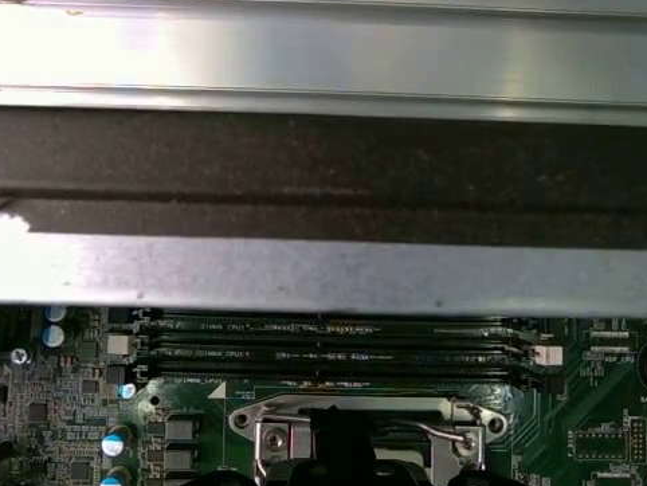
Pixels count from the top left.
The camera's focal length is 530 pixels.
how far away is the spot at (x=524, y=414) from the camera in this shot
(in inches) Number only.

7.9

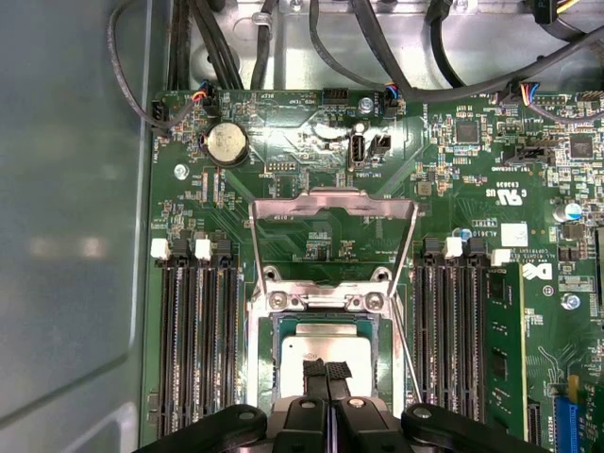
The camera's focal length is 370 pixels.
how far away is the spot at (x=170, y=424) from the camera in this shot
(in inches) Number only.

7.0

